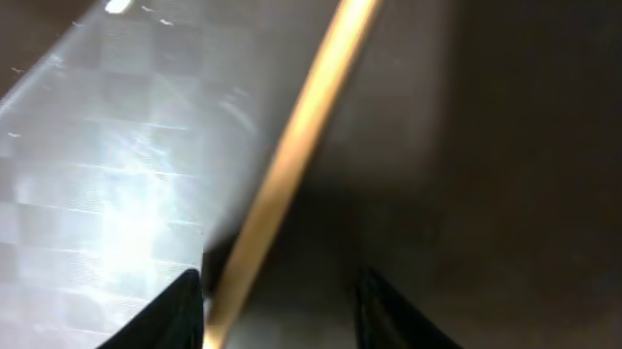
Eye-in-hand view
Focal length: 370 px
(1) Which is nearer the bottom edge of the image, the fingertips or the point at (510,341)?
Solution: the point at (510,341)
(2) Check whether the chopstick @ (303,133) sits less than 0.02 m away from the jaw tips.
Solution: no
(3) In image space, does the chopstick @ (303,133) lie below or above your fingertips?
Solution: above
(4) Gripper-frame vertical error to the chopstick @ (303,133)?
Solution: up 0.040 m
